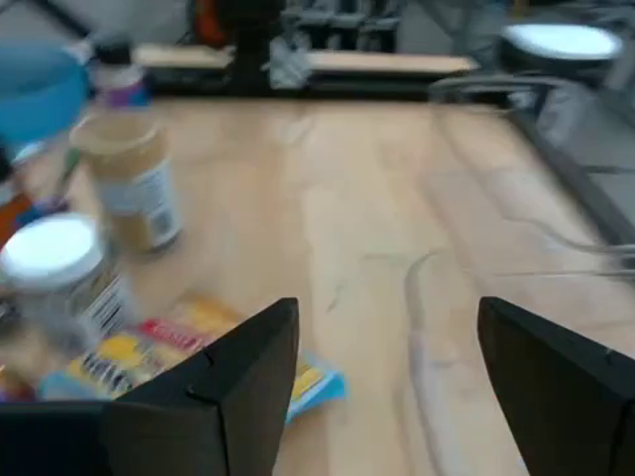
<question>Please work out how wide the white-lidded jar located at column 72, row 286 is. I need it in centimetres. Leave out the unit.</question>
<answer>5.3</answer>
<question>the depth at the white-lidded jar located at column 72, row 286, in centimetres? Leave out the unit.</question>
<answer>22.7</answer>
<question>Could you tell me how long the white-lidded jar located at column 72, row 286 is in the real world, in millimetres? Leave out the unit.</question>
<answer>78</answer>
